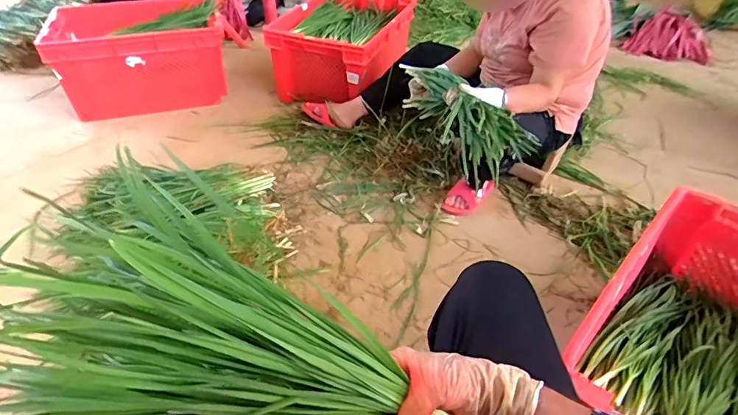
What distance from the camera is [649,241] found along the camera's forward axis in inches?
34.79

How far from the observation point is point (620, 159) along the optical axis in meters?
1.583

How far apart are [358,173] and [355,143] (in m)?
0.169

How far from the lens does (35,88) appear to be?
6.320 ft

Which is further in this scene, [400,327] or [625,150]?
[625,150]

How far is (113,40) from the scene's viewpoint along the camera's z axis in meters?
1.638

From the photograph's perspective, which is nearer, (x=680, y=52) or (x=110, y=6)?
(x=110, y=6)

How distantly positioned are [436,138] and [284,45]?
0.695 m

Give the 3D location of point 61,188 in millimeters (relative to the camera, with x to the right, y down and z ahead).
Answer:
(-993, -63, 1449)

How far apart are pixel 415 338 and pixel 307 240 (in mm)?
432

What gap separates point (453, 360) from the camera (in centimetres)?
45.3

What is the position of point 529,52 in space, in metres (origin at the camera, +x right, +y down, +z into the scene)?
(0.429, -0.413, 1.196)

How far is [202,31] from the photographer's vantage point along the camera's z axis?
1683 mm

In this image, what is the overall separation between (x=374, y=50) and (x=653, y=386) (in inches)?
55.02

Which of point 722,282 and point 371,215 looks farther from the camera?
point 371,215

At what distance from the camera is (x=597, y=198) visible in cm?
141.5

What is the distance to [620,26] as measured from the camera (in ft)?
7.693

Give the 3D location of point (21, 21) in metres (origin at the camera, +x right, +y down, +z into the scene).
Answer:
(-1.721, -0.922, 2.225)

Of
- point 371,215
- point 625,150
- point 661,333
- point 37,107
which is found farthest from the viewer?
point 37,107

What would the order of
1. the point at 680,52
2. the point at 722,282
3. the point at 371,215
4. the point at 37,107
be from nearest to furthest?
the point at 722,282 → the point at 371,215 → the point at 37,107 → the point at 680,52

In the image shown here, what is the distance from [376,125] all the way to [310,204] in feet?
1.550

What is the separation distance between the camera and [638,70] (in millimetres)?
2015

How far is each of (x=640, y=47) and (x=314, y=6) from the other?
1.540 meters
